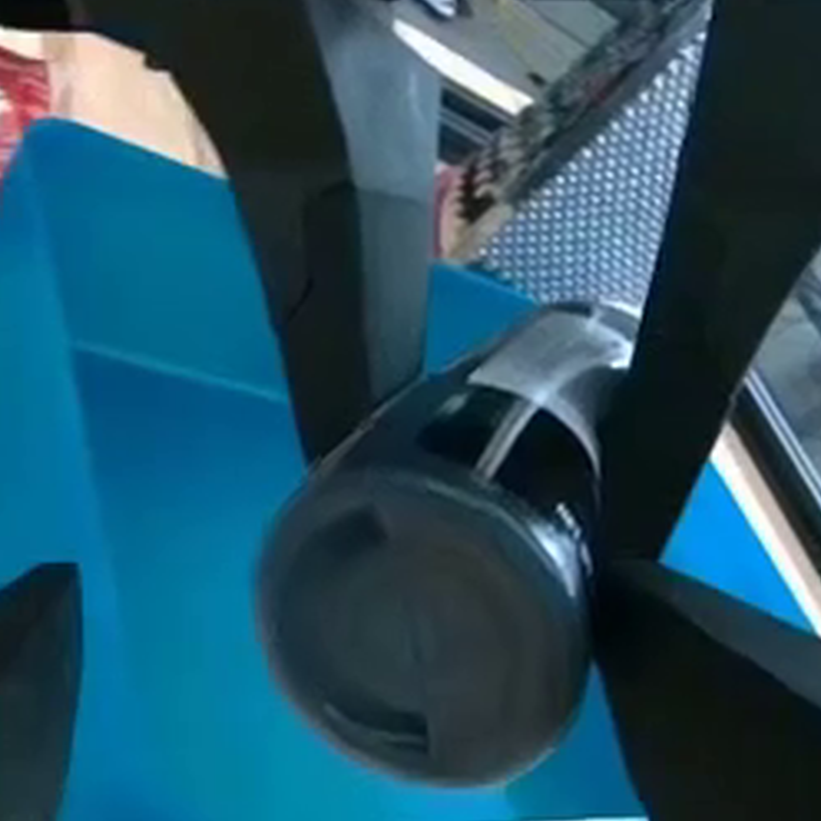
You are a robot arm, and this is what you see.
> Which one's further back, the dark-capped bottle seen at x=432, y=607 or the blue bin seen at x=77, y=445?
Probably the blue bin.
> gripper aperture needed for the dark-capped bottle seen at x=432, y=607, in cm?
Looks like 3.0 centimeters.
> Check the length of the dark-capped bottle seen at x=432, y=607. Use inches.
1.7 inches or so.
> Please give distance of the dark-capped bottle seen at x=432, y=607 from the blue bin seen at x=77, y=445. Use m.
My estimate is 0.107 meters.
